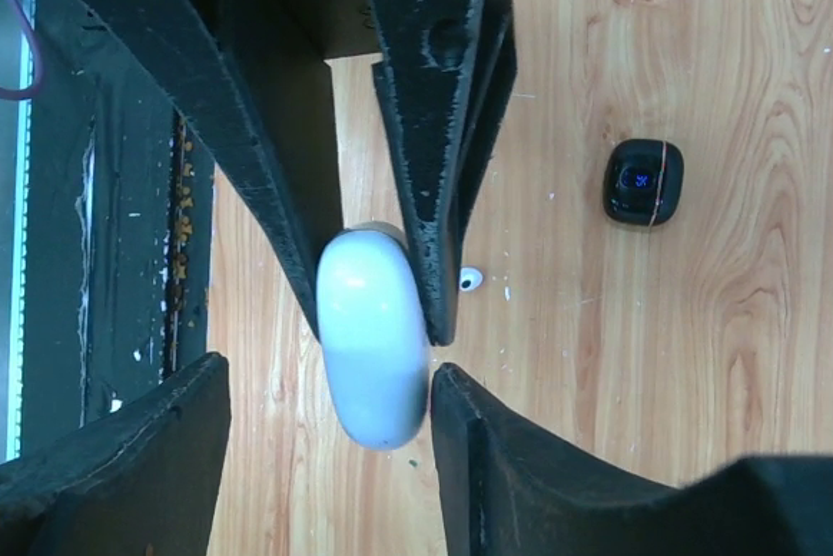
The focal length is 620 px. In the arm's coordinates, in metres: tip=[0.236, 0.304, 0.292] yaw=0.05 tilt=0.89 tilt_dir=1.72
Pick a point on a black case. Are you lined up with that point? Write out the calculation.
Black case: at (644, 182)
Where the gripper would land, going straight down: (328, 371)
Error right in the picture ≈ 0.153 m
Error up in the picture ≈ 0.087 m
Picture right, in the arm's axes = (cos(yaw), sin(yaw)) = (cos(0.05), sin(0.05)) = (0.999, 0.050)
Picture up, in the arm's axes = (-sin(yaw), cos(yaw)) = (-0.050, 0.999)
Move = error right × picture right + error up × picture up = 0.153 × (0.999, 0.050) + 0.087 × (-0.050, 0.999) = (0.148, 0.095) m
New position = tip + move = (0.236, 0.304) + (0.148, 0.095) = (0.384, 0.399) m
Length of the move = √(0.148² + 0.095²) = 0.176 m
Lined up (within 0.02 m)? 0.176 ≥ 0.02, so no
